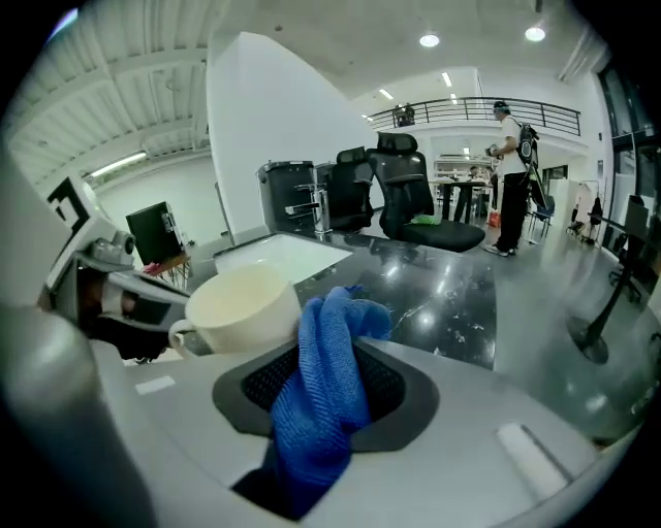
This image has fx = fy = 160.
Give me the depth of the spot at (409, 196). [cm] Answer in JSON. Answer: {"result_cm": 96.8}
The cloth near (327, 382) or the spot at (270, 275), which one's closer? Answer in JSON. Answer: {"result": "cloth near (327, 382)"}
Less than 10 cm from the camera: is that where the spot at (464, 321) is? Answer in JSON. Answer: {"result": false}
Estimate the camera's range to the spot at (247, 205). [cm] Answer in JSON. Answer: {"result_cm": 107.1}
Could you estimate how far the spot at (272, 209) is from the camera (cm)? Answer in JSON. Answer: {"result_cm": 140.3}
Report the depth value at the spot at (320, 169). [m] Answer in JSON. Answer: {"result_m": 1.779}
